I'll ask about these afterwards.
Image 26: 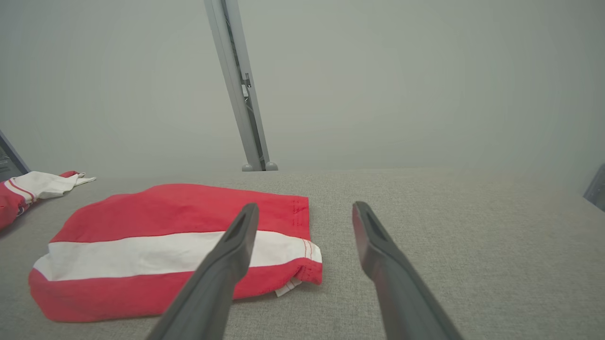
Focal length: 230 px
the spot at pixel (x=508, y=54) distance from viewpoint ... 49.0 centimeters
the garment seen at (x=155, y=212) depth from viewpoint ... 22.8 centimeters
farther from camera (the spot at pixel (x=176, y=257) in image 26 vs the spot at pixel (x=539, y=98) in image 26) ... the spot at pixel (x=539, y=98) in image 26
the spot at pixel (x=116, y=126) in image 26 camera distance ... 71.0 centimeters
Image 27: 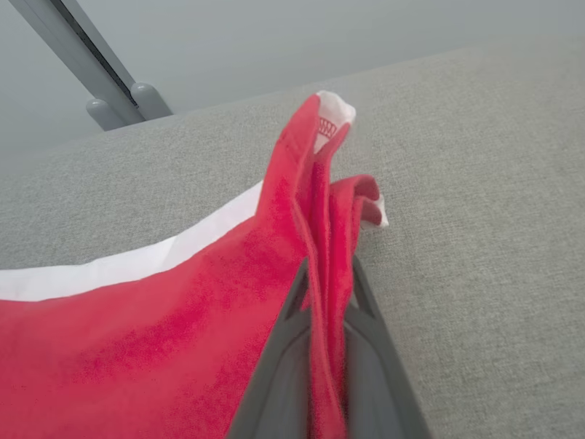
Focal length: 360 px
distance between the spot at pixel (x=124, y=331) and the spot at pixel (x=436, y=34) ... 52.4 centimeters
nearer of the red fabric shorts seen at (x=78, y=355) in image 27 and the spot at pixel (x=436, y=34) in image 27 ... the red fabric shorts seen at (x=78, y=355) in image 27
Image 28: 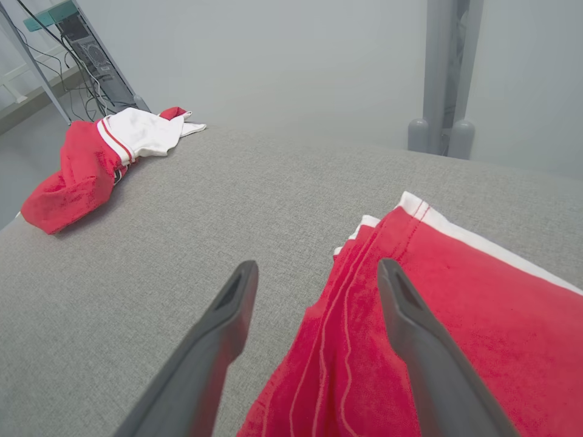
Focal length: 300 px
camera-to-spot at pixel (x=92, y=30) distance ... 86.2 centimeters
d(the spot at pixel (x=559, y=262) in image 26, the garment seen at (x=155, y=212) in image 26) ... 37.7 centimeters
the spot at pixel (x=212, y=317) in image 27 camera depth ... 16.0 centimeters
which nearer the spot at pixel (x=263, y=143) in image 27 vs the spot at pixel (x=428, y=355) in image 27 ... the spot at pixel (x=428, y=355) in image 27
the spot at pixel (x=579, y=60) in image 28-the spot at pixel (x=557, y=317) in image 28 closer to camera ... the spot at pixel (x=557, y=317) in image 28
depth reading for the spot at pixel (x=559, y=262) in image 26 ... 19.5 centimeters
